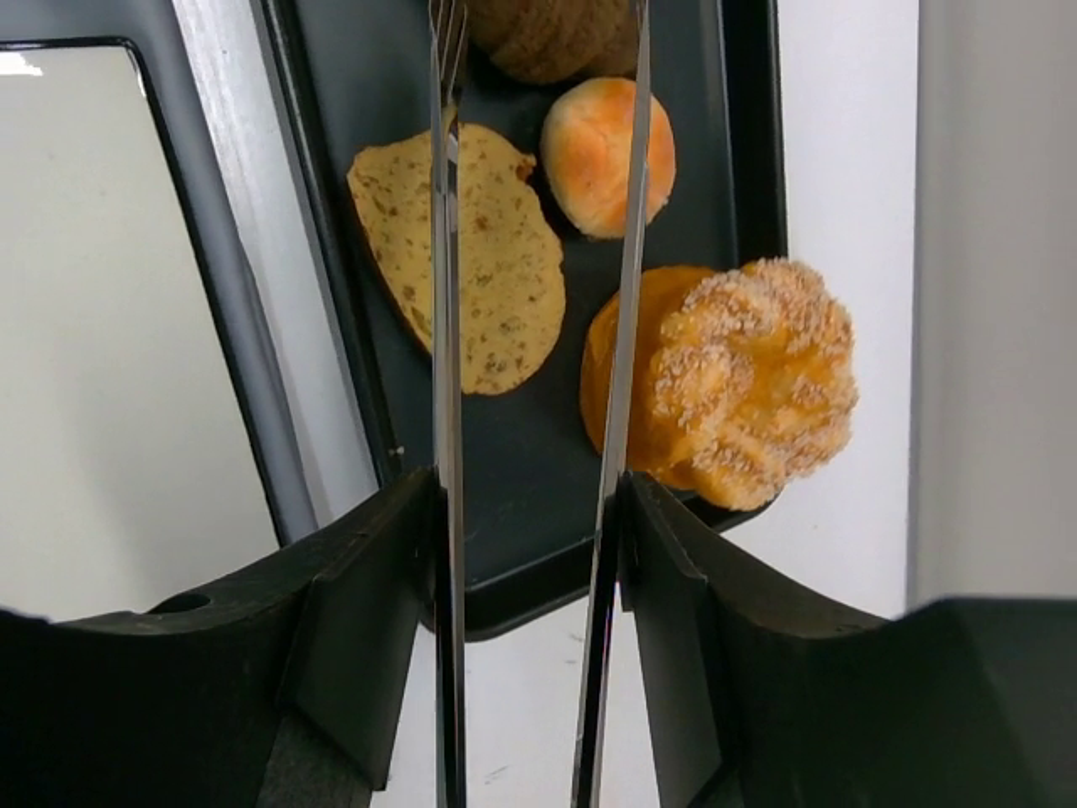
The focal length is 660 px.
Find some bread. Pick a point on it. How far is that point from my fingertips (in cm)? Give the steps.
Where the fingertips would meet: at (527, 484), depth ≈ 14.9 cm
Bread: at (742, 369), depth ≈ 29.7 cm
Forward = object depth - fingertip depth = 29.7 - 14.9 = 14.8 cm
Right of the fingertips ≈ 9.1 cm
Down from the fingertips ≈ -3.2 cm
Straight-line distance = sqrt(forward^2 + right^2 + down^2) = sqrt(14.8^2 + 9.1^2 + (-3.2)^2) = 17.7 cm
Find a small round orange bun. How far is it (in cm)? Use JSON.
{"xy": [589, 122], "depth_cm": 27.4}
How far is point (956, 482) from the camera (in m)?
0.502
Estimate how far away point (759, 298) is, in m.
0.278
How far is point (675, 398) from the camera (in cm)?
27.1
